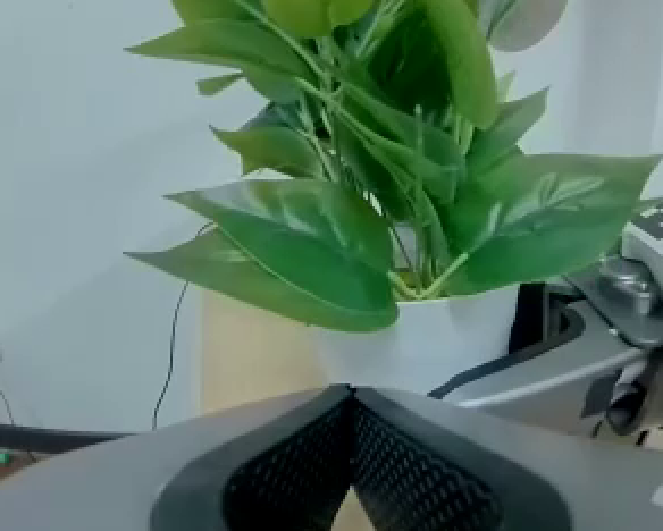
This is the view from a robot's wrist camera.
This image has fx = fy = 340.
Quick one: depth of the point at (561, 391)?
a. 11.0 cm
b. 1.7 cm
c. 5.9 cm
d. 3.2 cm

a.

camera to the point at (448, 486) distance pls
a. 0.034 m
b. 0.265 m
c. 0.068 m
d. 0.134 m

c.

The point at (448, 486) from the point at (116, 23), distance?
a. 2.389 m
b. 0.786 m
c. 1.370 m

b.

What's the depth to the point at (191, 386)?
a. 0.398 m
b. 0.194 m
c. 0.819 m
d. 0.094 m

c.

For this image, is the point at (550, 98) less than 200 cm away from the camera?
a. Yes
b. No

a.

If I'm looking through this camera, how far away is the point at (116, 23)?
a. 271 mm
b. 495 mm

b.

